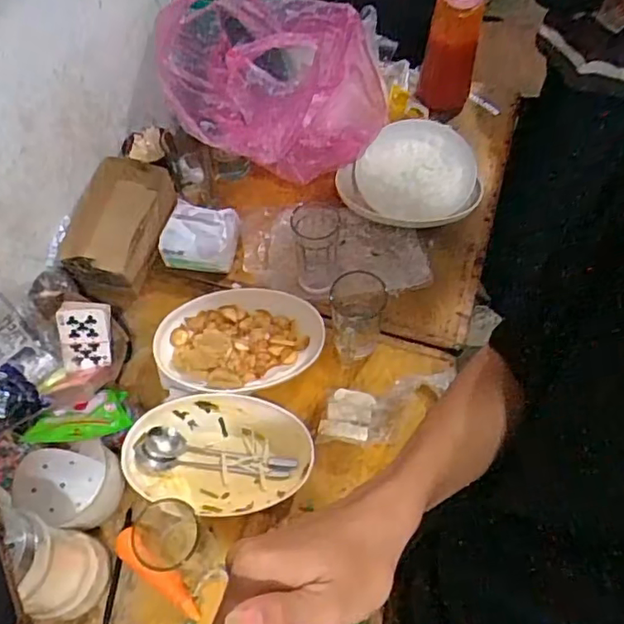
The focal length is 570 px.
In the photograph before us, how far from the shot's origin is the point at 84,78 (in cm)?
77.4

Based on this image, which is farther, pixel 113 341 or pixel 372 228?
pixel 372 228

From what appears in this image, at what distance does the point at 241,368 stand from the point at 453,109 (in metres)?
0.65

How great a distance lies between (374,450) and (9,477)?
0.43m

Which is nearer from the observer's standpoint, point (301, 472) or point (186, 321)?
point (301, 472)

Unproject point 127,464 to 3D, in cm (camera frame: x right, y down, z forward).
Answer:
(-23.3, 19.3, 72.5)

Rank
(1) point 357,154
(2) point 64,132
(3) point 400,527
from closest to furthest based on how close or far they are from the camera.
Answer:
(3) point 400,527
(2) point 64,132
(1) point 357,154

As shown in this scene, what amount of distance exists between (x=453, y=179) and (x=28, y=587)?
2.585 ft

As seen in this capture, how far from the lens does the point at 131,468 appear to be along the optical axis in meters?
0.72

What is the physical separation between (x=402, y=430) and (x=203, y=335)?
0.991 feet

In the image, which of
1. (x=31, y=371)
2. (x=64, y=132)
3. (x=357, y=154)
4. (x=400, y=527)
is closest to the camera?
(x=400, y=527)

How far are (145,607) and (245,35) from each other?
0.75m

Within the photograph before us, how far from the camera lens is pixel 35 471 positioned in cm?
64.8

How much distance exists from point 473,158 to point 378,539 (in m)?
0.78

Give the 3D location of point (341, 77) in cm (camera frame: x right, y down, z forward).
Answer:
(4.3, -34.2, 83.5)

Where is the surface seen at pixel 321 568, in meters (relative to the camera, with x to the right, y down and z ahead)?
(0.005, 0.129, 0.289)

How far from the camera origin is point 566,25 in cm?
88.7

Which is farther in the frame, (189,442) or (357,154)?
(357,154)

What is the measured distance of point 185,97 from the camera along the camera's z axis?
776mm

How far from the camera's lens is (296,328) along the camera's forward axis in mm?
816

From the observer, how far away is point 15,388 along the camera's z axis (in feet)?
2.14

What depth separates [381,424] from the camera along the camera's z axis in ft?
2.43

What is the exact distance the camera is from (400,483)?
346 mm
